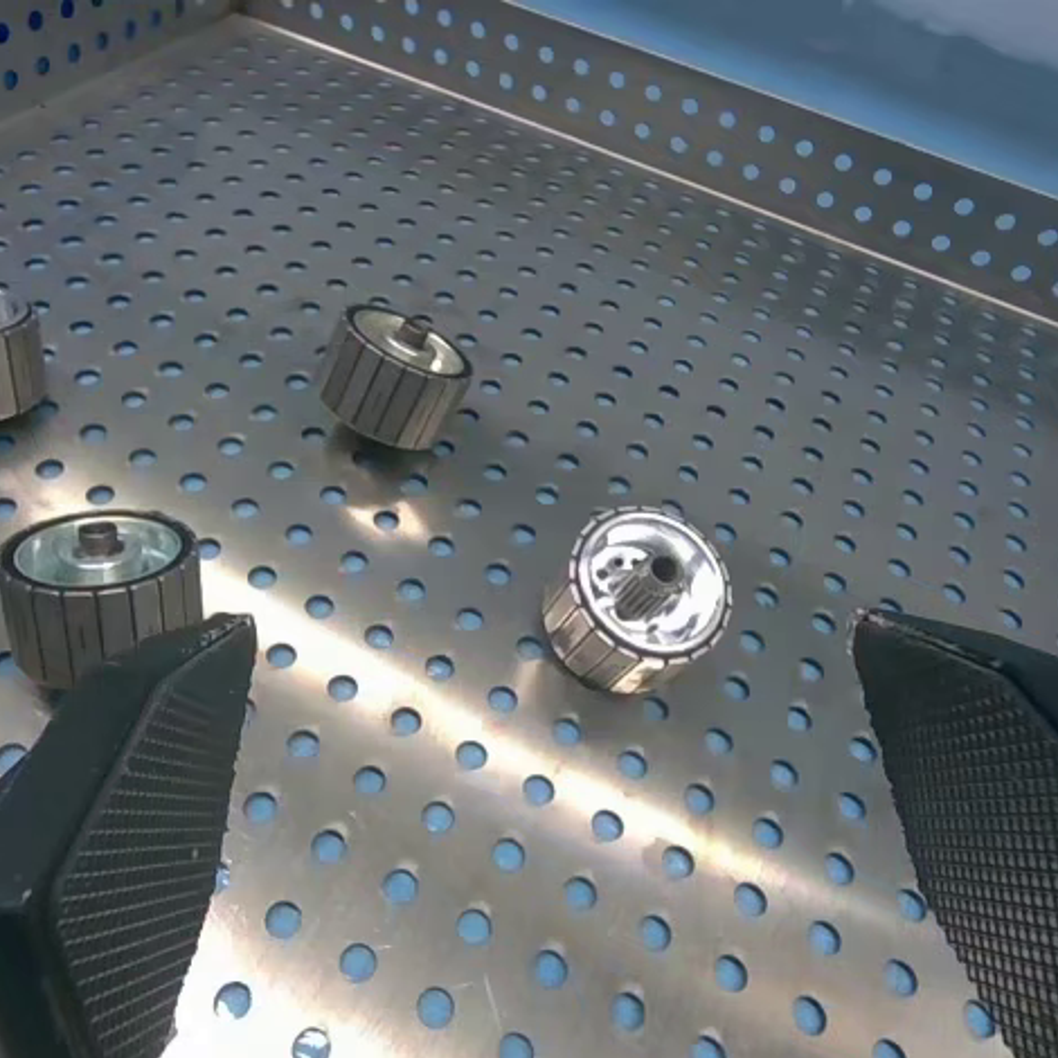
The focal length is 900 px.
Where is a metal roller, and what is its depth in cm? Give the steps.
Position in the image: (91, 584)
Opposite edges: (6, 616), (198, 568)
Apparent size = √((198 - 6)² + (616 - 568)²) = 198 px
Actual size ≈ 3.7 cm
Distance = focal length × actual size / apparent size = 900 × 3.7 / 198 = 16.8 cm
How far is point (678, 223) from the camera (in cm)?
35.5
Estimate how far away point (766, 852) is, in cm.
18.9
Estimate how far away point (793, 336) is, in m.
0.32
